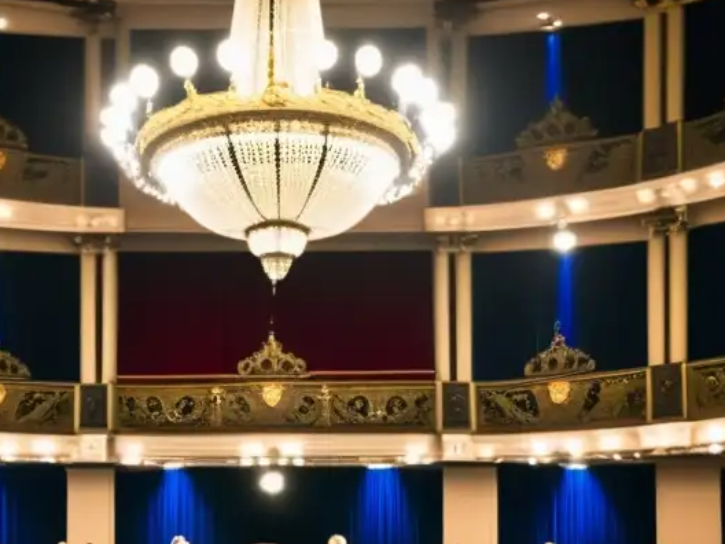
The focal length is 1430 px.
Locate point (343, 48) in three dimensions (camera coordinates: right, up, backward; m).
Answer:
(-0.27, 3.14, -20.37)

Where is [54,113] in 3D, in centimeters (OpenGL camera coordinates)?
(-434, 223, -2001)

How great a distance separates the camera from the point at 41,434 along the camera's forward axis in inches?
727

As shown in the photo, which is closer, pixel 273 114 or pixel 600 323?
pixel 273 114

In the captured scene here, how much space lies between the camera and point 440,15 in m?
20.0

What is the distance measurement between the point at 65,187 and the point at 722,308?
350 inches

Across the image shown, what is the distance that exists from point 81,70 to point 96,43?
46cm

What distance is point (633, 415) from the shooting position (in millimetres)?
18182

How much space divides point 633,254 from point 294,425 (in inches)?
204

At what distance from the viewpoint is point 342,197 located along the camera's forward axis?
34.7 feet

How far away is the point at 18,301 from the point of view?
19.7 metres

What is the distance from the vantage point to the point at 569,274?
19870 mm

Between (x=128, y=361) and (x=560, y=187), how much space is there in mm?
6357

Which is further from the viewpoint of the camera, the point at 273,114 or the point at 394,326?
the point at 394,326

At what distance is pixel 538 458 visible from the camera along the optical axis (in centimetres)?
1868

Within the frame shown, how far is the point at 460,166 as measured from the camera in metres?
19.6

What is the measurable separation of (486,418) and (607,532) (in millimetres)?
2399

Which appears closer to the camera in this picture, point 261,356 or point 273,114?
point 273,114

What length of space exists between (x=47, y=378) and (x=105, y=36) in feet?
15.9

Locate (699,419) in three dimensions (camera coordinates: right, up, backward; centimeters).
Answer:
(408, -180, -1752)

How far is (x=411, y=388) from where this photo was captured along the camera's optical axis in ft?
62.0
